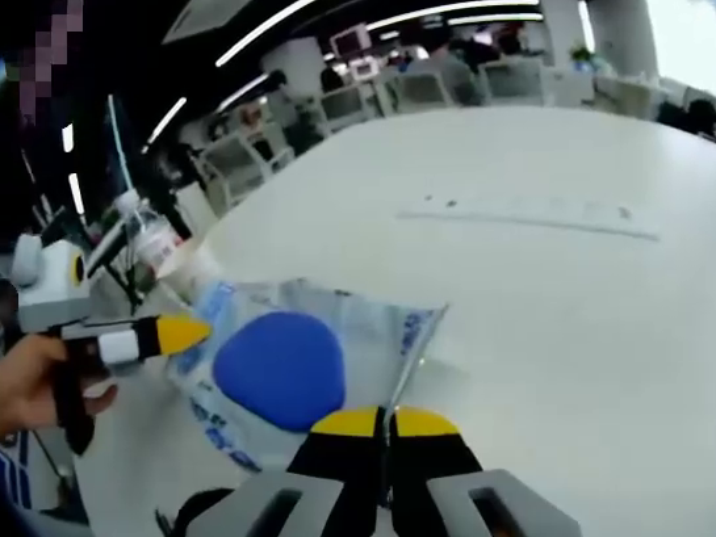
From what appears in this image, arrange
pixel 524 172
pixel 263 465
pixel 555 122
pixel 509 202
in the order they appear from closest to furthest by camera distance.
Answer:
pixel 263 465, pixel 509 202, pixel 524 172, pixel 555 122

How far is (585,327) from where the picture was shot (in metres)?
0.135

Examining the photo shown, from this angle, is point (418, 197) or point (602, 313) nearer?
point (602, 313)

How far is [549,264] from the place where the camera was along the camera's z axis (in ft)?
0.606

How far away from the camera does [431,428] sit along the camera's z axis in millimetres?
83

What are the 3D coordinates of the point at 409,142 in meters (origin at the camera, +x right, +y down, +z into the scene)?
(0.102, -0.263, 0.530)

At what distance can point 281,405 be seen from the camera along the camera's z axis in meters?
0.132

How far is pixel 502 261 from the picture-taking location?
0.676ft

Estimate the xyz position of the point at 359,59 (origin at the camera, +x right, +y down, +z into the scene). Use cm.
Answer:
(-4.4, -248.7, 262.9)

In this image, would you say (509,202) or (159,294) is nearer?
(509,202)

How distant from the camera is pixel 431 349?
0.173m

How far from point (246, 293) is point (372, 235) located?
14.6 centimetres

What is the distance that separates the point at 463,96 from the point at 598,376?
7.148ft

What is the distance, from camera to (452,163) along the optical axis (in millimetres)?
381

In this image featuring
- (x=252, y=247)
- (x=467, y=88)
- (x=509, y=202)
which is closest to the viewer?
(x=509, y=202)

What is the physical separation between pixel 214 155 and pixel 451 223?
2.069 metres

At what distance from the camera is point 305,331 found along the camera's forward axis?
0.163 metres

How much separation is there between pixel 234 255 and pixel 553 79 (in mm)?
2991

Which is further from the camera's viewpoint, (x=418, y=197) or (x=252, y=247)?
(x=252, y=247)

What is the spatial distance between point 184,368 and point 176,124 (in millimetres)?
5618

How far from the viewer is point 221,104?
4.000 m

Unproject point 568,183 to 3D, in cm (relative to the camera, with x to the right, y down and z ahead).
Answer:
(25.1, -10.9, 25.6)

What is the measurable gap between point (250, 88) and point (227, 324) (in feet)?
17.717
